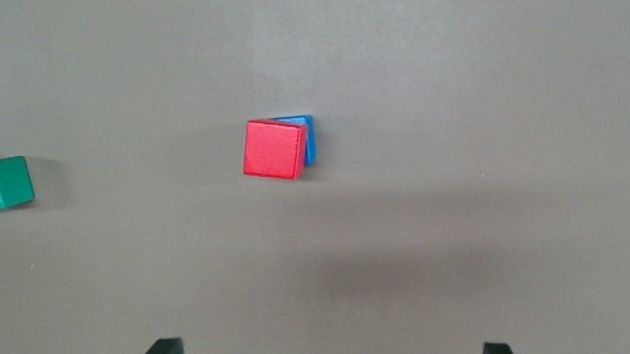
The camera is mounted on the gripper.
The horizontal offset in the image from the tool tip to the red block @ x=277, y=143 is 0.07 m to the left.
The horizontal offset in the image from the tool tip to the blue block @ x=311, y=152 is 0.05 m to the left.
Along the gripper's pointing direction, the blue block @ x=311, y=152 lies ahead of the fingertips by 0.36 m.
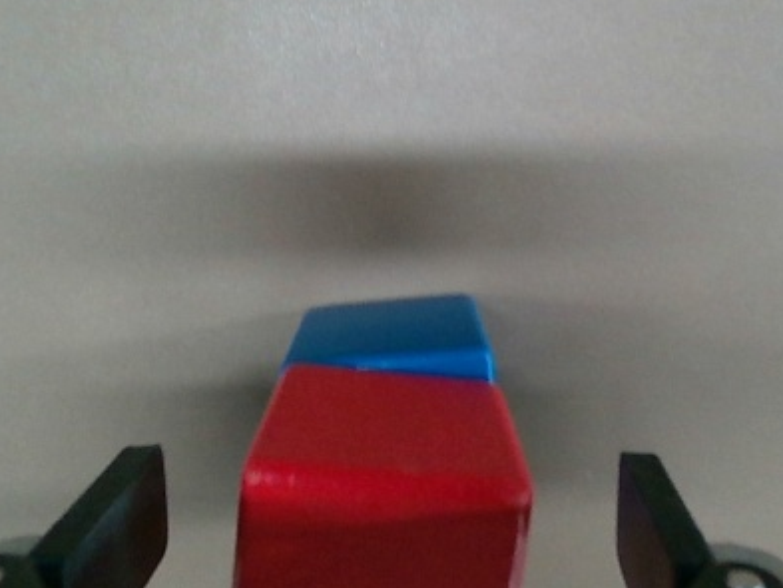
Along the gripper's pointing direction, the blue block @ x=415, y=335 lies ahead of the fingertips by 0.03 m.
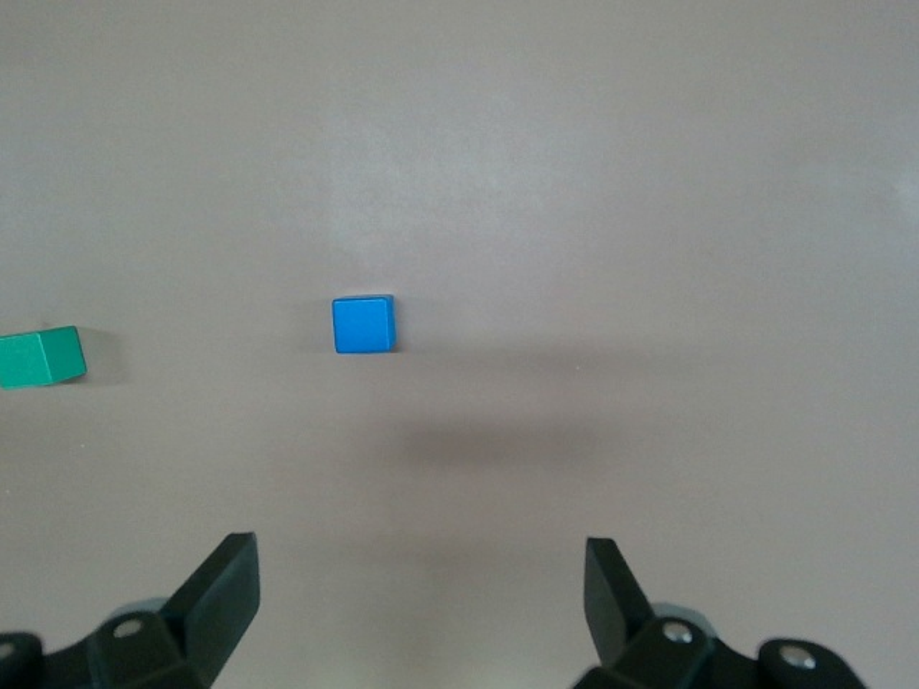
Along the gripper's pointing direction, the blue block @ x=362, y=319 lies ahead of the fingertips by 0.35 m.
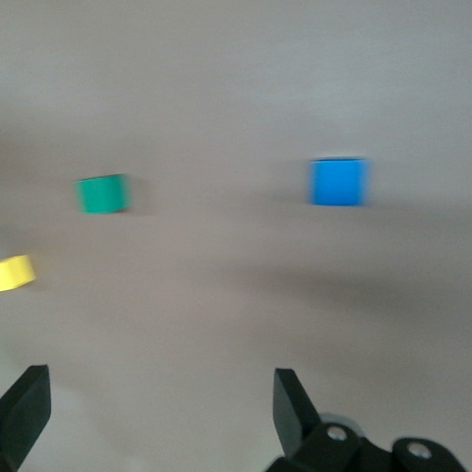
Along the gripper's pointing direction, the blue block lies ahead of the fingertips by 0.26 m.
